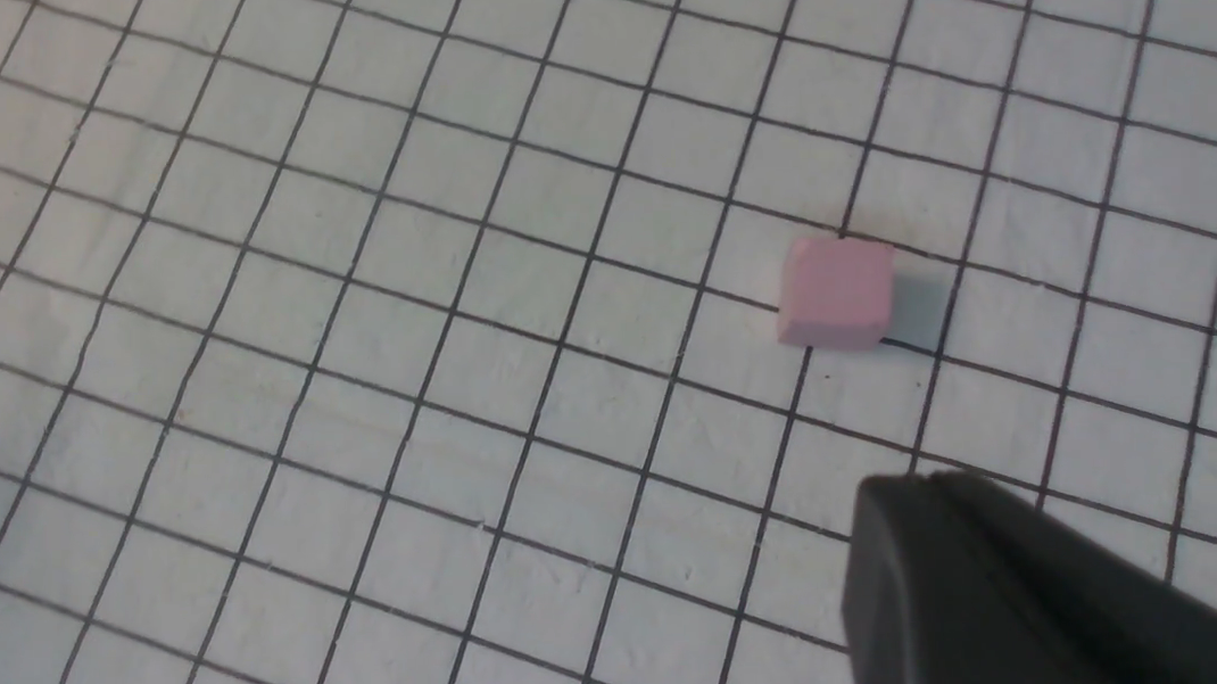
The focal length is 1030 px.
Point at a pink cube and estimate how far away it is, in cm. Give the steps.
Position in the image: (835, 312)
Edges: (782, 288), (892, 298)
Apparent size = √((892 − 782)² + (298 − 288)²) = 110 px
Physical size ≈ 3.9 cm
Depth = focal length × physical size ÷ apparent size = 1030 × 3.9 ÷ 110 = 36.5 cm
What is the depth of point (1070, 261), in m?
0.41
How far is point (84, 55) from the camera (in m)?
0.48
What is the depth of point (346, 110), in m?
0.46
